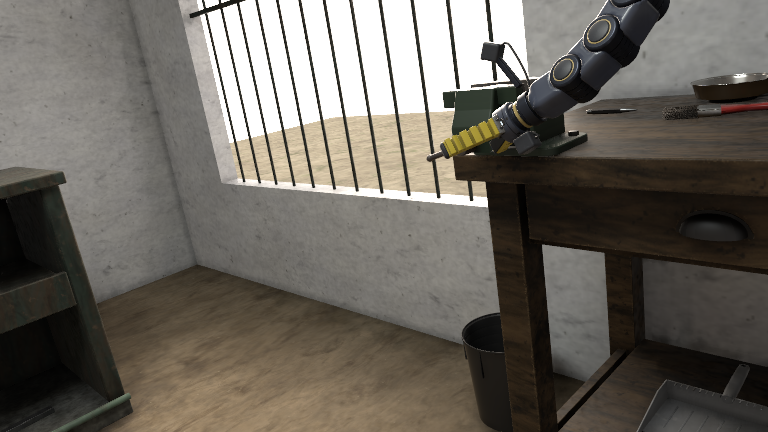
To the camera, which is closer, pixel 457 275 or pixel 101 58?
pixel 457 275

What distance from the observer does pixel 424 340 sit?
224.5 cm

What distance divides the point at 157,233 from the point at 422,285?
192.3 centimetres

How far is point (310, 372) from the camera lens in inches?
84.56

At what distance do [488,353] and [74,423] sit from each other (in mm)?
1381

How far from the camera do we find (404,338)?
2286 mm

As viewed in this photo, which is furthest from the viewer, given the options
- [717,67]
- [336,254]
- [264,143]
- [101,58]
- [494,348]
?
[264,143]

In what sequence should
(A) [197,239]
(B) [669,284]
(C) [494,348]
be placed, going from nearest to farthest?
(B) [669,284] < (C) [494,348] < (A) [197,239]

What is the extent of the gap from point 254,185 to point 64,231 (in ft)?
3.59

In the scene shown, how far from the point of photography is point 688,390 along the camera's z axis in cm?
126.3

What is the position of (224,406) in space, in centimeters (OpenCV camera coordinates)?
(-55.3, 66.0, 201.8)

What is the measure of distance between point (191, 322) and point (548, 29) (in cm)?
207.6

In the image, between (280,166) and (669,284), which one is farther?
(280,166)

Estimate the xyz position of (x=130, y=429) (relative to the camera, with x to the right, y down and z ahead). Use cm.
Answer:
(-85.8, 72.3, 197.2)

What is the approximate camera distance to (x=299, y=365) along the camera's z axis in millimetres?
2211

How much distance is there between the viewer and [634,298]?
149.3 cm

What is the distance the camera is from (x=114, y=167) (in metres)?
3.23

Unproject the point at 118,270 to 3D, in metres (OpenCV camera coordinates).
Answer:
(-1.504, 0.309, 3.299)

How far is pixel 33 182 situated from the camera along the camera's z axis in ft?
5.90

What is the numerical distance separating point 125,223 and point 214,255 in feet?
1.71

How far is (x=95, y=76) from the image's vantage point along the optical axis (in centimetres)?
312.6

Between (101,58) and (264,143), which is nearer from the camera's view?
(101,58)

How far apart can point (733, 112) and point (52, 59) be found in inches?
121.38
